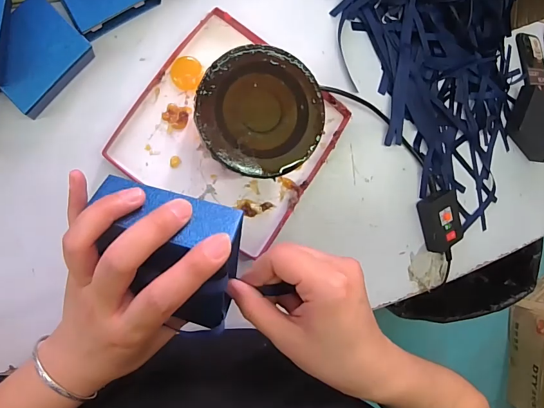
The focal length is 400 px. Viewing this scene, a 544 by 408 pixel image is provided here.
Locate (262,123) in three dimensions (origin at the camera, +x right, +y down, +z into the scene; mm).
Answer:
(-8, -70, 340)

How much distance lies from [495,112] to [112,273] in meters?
0.57

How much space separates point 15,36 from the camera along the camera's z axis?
0.951ft

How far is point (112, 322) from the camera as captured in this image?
8.20 inches

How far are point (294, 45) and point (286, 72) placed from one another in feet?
0.33

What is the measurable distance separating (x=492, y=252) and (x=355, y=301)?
16.94 inches

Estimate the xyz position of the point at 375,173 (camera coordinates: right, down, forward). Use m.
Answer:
(0.124, -0.035, 0.465)

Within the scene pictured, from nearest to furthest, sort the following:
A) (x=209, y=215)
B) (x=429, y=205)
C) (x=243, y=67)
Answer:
(x=209, y=215) → (x=243, y=67) → (x=429, y=205)

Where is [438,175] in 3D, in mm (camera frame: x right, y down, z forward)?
(221, -33, 494)

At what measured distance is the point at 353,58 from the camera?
0.45m

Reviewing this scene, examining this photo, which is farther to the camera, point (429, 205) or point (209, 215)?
point (429, 205)

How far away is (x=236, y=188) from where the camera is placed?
1.340 feet

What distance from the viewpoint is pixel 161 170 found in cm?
38.2

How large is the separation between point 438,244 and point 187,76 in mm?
370

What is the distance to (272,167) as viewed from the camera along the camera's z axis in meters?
0.34

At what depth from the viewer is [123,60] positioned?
36.2 cm

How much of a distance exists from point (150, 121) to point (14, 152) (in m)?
0.14

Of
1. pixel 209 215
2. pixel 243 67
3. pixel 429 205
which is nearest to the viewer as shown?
pixel 209 215

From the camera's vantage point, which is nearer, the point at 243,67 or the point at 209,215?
the point at 209,215

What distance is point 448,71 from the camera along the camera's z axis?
0.49m

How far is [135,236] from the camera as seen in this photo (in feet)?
0.64

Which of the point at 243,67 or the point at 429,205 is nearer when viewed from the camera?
the point at 243,67

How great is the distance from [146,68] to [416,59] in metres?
0.34
